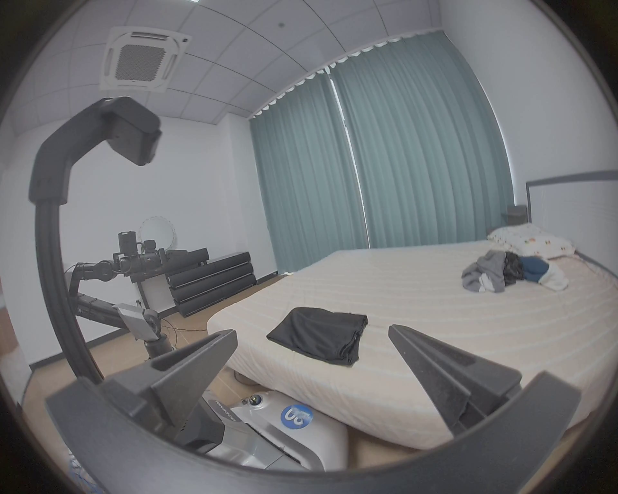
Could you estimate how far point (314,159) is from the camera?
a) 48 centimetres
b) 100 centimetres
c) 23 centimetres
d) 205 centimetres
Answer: d
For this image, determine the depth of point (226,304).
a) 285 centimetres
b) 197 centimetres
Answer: b
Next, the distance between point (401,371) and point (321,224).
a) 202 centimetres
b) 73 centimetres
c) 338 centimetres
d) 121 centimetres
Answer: a
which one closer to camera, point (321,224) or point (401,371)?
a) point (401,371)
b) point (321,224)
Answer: a
